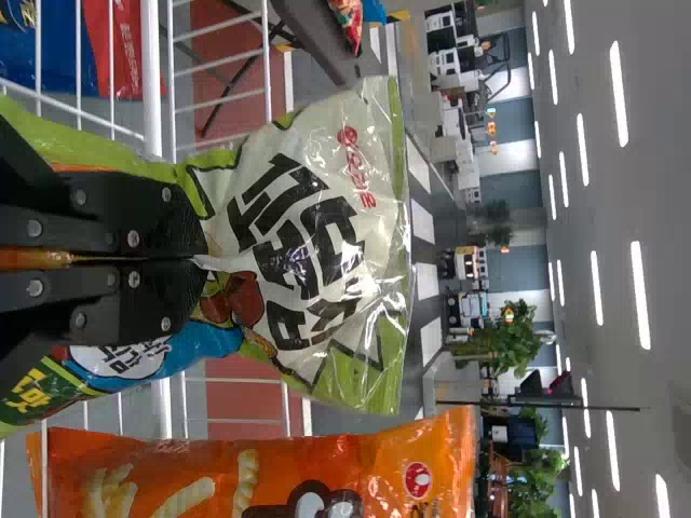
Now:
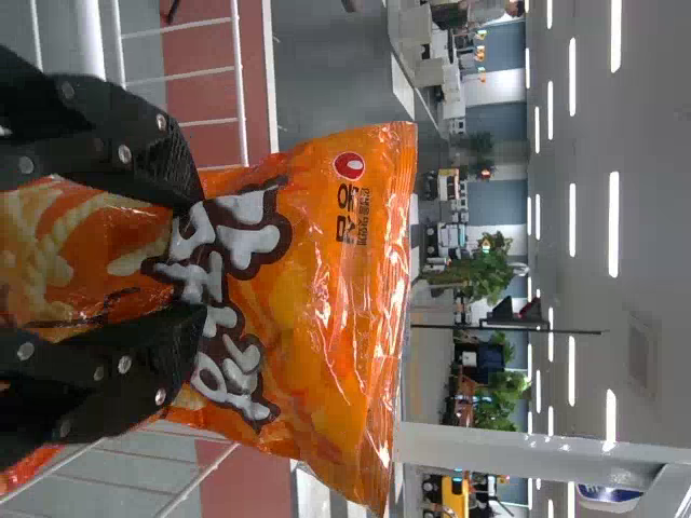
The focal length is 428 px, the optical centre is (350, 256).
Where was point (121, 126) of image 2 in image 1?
moved
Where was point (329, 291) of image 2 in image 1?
out of view
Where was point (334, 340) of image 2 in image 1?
out of view
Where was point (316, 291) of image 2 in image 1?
out of view
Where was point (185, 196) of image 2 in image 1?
moved
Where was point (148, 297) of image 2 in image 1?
out of view
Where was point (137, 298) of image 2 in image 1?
out of view
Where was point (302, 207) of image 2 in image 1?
out of view
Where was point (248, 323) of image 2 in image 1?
out of view
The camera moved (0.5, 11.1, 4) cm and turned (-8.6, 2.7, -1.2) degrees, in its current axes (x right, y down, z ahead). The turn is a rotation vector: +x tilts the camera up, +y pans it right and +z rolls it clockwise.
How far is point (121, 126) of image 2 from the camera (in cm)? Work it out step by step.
Same point in image 1: it moved, so can't triangulate
Depth ≈ 12.2 cm
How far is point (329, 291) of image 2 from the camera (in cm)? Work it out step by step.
Same point in image 1: out of view, so can't triangulate
Depth ≈ 14.6 cm
